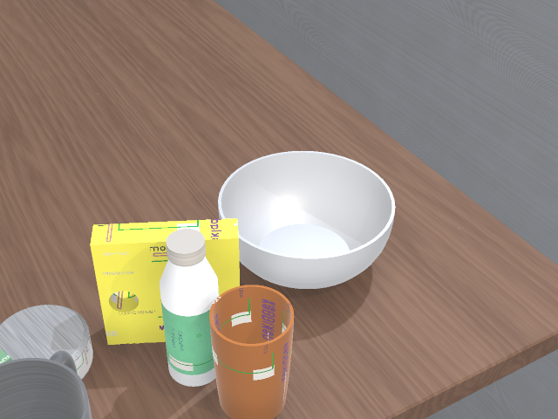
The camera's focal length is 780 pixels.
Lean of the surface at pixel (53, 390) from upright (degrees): 2
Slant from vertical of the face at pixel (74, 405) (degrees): 3
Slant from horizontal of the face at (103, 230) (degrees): 0
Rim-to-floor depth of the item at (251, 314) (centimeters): 9.5
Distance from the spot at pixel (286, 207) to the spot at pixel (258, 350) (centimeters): 28.3
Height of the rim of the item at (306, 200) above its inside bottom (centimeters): 6.9
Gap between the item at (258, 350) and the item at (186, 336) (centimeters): 0.5
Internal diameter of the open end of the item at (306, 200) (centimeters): 16.5
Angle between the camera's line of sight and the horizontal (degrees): 38
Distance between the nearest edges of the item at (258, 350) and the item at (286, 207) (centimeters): 6.8
